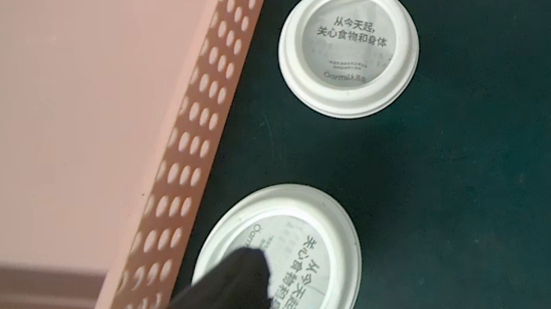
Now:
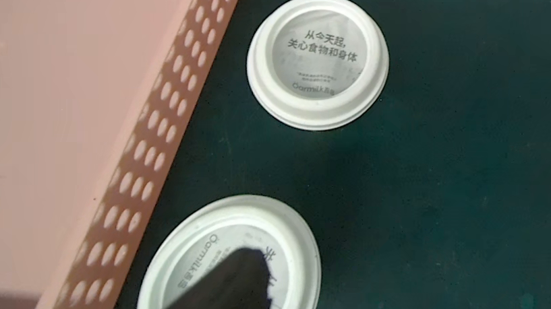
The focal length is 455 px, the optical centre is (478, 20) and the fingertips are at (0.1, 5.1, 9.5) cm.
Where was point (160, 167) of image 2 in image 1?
[205, 154]
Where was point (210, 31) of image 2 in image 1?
[243, 19]
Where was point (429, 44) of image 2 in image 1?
[459, 20]
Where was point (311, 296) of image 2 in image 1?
[353, 281]
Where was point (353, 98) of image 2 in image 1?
[384, 85]
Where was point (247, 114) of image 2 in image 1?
[284, 99]
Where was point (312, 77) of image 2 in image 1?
[343, 65]
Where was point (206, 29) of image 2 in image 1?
[238, 18]
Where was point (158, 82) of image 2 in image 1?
[195, 75]
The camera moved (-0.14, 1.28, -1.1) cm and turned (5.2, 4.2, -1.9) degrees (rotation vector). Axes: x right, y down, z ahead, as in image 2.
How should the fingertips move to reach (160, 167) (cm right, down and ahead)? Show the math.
Match in image 1: (205, 154)
Lens distortion: small
Without the rotation = (205, 154) rotated by (-5.2, -4.2, 1.9) degrees = (142, 198)
Parallax in y = 198 - 167 = 31 px
Pixels from centre = 198 - 20 = 178 px
Depth = (focal length * move down - pixels from centre * move ahead) / parallax = (455 * 1.28 - 178 * (-1.1)) / 31 = (582.4 - (-195.8)) / 31 = 778.2 / 31 = 25.1 cm
Right of the camera ~ -17.7 cm
Down from the camera ~ 7.7 cm
From the fingertips = (right, down, depth) - fingertips = (-17.7, 7.7, 25.1) - (0.1, 5.1, 9.5) = (-17.8, 2.6, 15.6) cm
Between the fingers? no
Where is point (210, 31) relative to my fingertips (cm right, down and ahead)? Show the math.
Match in image 1: (243, 19)
Lens distortion: small
Without the rotation = (243, 19) rotated by (-5.2, -4.2, 1.9) degrees = (198, 53)
Parallax in y = 53 - 31 = 22 px
Pixels from centre = 53 - 20 = 33 px
Depth = (focal length * move down - pixels from centre * move ahead) / parallax = (455 * 1.28 - 33 * (-1.1)) / 22 = (582.4 - (-36.3)) / 22 = 618.7 / 22 = 28.1 cm
Right of the camera ~ -16.7 cm
Down from the camera ~ 0.7 cm
From the fingertips = (right, down, depth) - fingertips = (-16.7, 0.7, 28.1) - (0.1, 5.1, 9.5) = (-16.8, -4.4, 18.6) cm
Between the fingers? no
